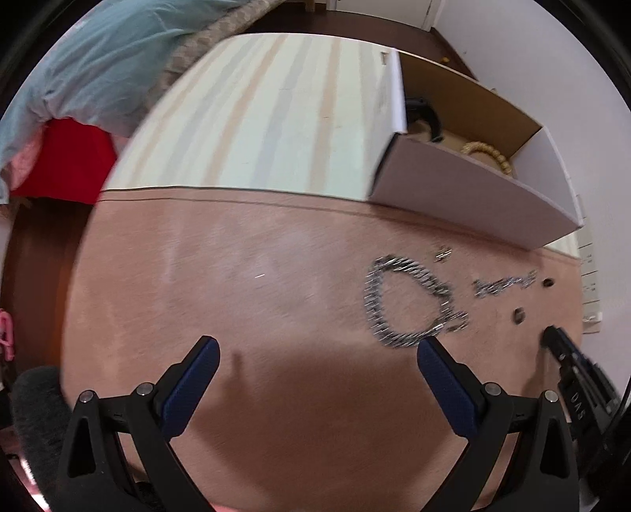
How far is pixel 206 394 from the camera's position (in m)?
0.128

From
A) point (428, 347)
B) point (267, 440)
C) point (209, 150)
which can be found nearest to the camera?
point (428, 347)

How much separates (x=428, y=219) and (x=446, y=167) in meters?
0.060

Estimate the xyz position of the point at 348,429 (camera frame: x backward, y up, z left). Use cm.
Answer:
(-12.8, -10.3, -2.0)

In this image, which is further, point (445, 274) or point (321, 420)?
point (445, 274)

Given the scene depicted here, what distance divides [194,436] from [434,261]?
0.688 ft

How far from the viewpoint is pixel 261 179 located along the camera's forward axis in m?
0.167

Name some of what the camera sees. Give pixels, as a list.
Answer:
- beaded bangle (488, 156)
- blue blanket (99, 67)

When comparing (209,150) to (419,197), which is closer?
(419,197)

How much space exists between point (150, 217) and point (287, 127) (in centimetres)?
13.6

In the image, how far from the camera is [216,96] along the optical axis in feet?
0.630

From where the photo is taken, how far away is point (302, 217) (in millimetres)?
161

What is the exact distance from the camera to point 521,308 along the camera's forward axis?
0.155 meters

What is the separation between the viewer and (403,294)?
0.500ft

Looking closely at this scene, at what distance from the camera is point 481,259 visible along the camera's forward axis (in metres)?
0.163

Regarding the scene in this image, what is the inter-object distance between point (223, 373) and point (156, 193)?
14.9 centimetres

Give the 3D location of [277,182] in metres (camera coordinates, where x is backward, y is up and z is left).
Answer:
(-0.167, 0.062, 0.029)

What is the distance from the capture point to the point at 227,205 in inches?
6.32
